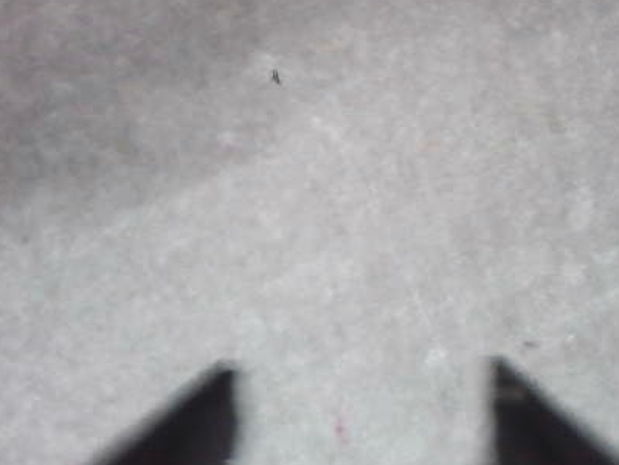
* **depth of the surface at x=90, y=53:** 187 millimeters
* **viewer distance to the surface at x=100, y=377:** 210 millimeters
* **true distance the surface at x=241, y=323 to the surface at x=539, y=160:** 105 millimeters
* **distance camera to the surface at x=317, y=315:** 218 millimeters
* **the surface at x=484, y=368 distance to camera:** 233 millimeters
* **depth of the surface at x=241, y=323:** 214 millimeters
* **distance from the surface at x=484, y=368 to the surface at x=317, y=315:** 62 millimeters
